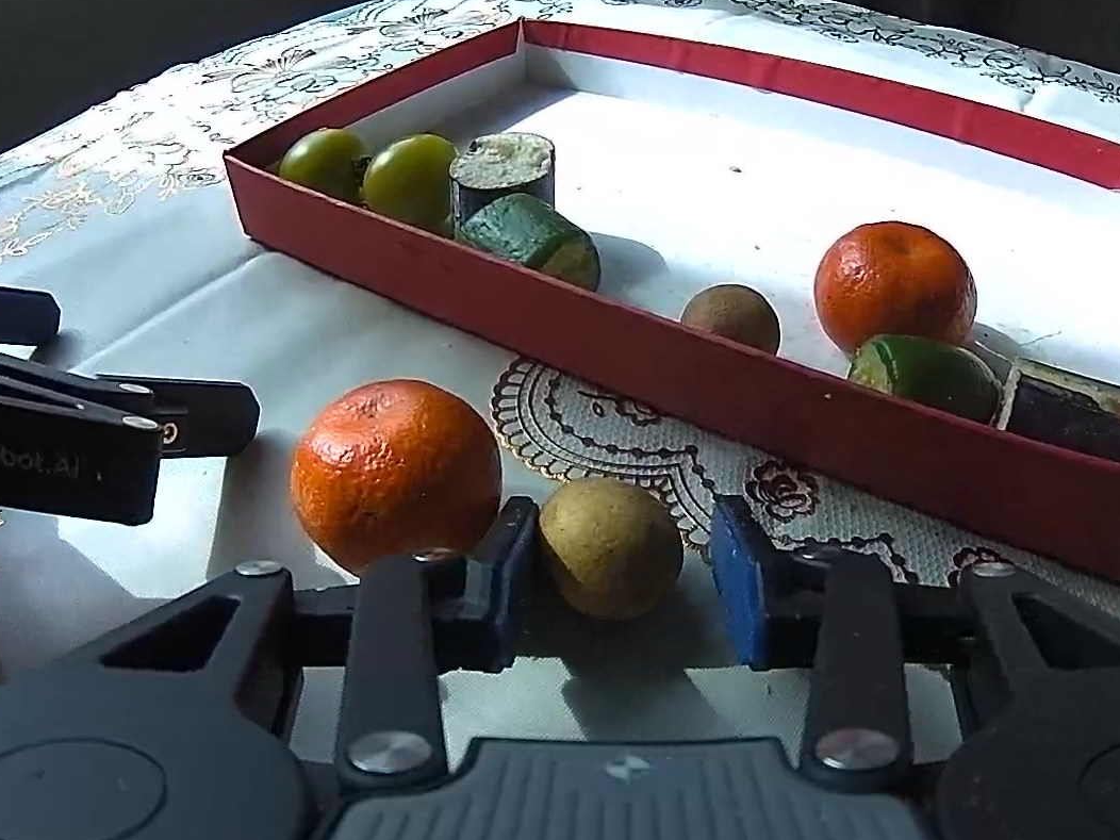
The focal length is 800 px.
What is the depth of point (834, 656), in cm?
7.1
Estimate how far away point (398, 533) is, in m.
0.141
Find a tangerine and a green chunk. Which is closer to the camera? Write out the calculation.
Tangerine: at (398, 465), depth ≈ 14.2 cm
Green chunk: at (523, 230), depth ≈ 21.5 cm
Depths: 14.2 < 21.5
Answer: tangerine
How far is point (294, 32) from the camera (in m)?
0.522
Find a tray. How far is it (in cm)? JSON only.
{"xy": [706, 163], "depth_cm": 31.3}
